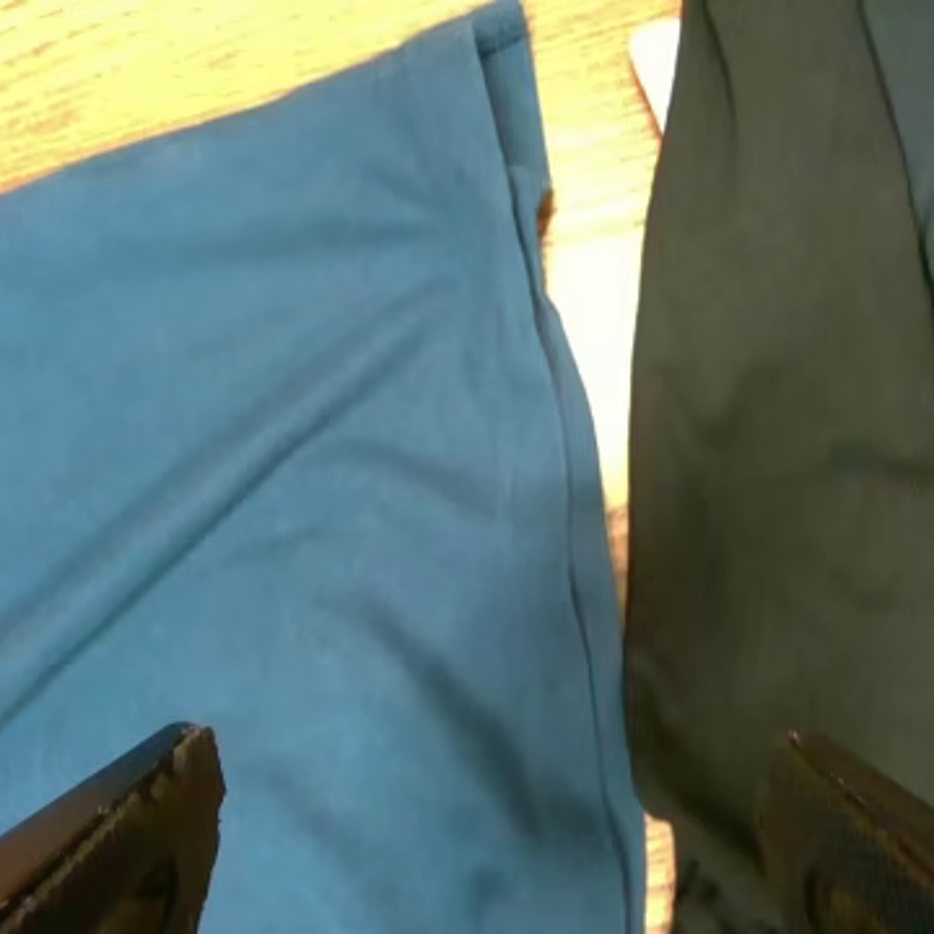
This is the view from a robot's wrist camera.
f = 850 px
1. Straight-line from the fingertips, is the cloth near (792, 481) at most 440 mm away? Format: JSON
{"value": true}
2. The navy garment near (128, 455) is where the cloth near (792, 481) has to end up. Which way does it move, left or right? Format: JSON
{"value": "left"}
